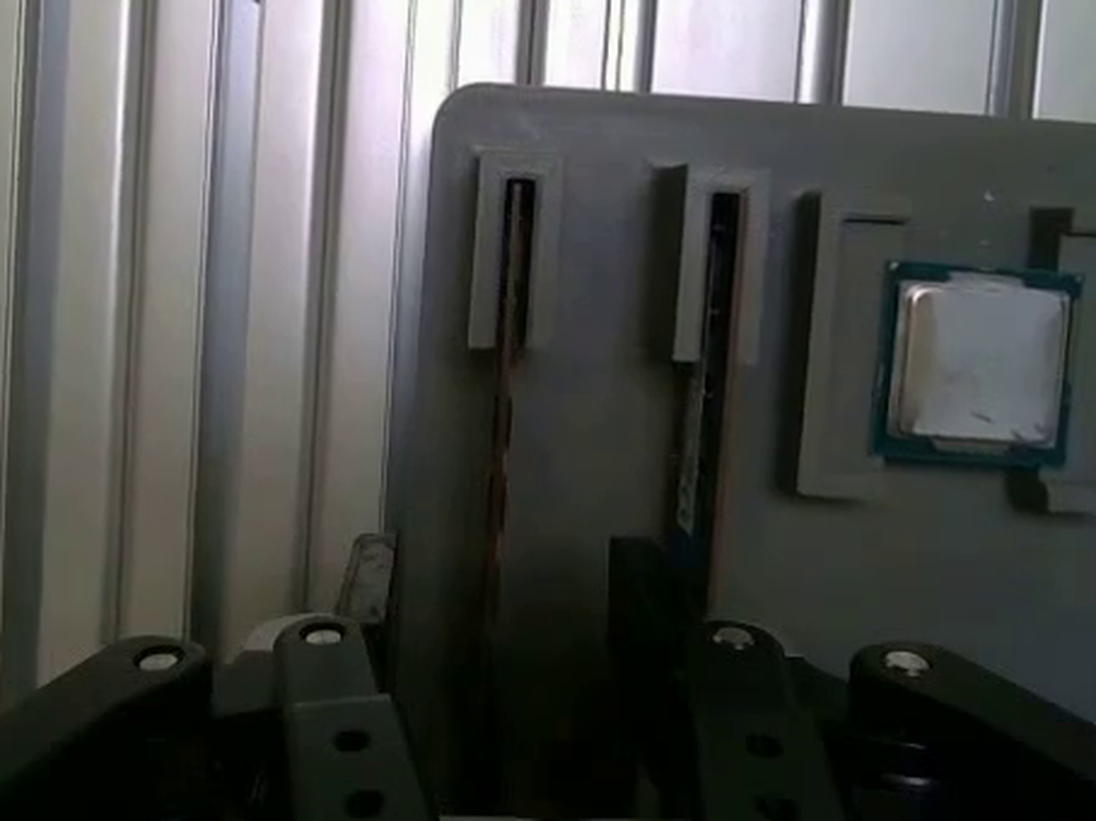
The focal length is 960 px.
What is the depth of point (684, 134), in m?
0.18
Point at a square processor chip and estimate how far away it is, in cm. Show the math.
Position in the image: (976, 341)
Edge pixels: (970, 461), (983, 269)
Size in pixels = √((983 - 970)² + (461 - 269)²) = 192 px
Physical size ≈ 3.6 cm
Distance from the camera = focal length × physical size / size in pixels = 960 × 3.6 / 192 = 18.0 cm
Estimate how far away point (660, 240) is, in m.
0.18
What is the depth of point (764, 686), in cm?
9.8
